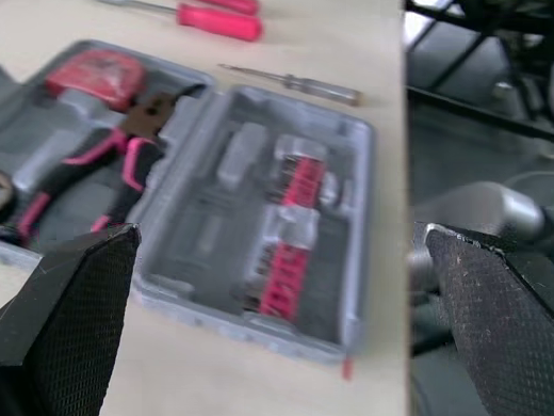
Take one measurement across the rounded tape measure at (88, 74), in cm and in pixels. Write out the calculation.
True size ≈ 6.2 cm
Endpoints: (58, 67), (142, 87)
Size in the image = √((142 - 58)² + (87 - 67)²) = 86 px
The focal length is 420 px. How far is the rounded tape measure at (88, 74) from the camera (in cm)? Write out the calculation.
Depth = focal length × true size / size in the image = 420 × 6.2 / 86 = 30.3 cm
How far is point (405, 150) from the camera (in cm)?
34.2
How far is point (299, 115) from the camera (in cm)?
32.7
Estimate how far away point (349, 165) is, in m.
0.305
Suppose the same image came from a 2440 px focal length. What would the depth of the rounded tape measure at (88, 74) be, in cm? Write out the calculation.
Depth = focal length × true size / size in the image = 2440 × 6.2 / 86 = 175.9 cm
